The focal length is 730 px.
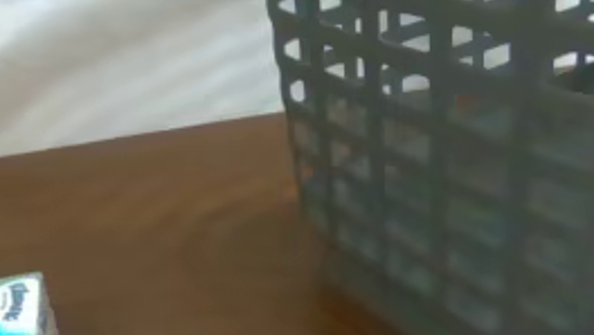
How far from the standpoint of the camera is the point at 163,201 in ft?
1.70

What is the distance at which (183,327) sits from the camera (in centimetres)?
39.3

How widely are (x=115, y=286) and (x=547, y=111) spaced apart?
27.1 centimetres

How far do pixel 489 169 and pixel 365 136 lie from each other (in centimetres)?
6.1

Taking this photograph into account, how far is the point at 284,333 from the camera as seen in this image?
38.8 cm

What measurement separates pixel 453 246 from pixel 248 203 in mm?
212

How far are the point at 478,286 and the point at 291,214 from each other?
200 mm

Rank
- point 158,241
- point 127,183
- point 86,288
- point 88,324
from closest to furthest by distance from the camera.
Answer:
point 88,324 < point 86,288 < point 158,241 < point 127,183

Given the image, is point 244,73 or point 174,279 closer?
point 174,279

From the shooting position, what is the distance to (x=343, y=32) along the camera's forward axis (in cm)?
31.5

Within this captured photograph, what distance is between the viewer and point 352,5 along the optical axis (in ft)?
1.03

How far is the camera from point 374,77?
312 millimetres

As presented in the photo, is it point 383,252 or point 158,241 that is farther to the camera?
point 158,241

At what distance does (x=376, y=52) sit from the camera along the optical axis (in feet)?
1.00

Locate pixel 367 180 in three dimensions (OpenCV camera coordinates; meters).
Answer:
(0.031, 0.007, 0.348)

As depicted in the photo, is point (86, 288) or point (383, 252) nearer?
point (383, 252)

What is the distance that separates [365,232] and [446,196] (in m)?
0.07

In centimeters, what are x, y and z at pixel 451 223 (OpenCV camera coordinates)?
(6.2, 2.4, 31.6)

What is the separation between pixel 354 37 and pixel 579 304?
133 millimetres

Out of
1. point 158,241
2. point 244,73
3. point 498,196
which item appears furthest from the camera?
point 244,73

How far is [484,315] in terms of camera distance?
1.086 feet

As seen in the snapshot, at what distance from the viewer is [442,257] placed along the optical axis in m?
0.33

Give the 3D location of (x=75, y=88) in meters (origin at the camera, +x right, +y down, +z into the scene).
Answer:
(-0.184, -0.066, 0.591)
